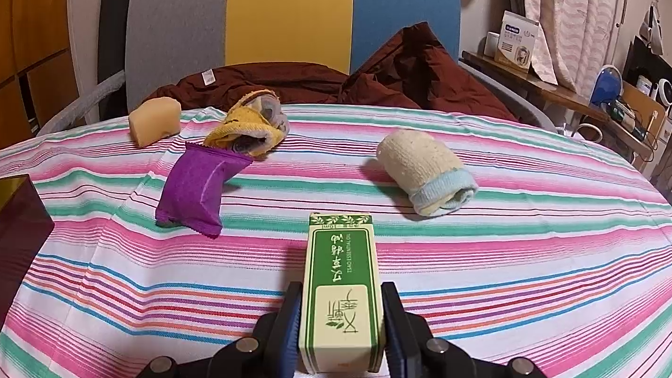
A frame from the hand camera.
the cream sock roll located at <425, 172> depth estimate (centimetres): 19.5
foreground pick, the yellow sock roll located at <249, 127> vs the purple packet: purple packet
the brown garment depth (centimetres): 72.7
the chair compared to the sponge block, nearer: sponge block
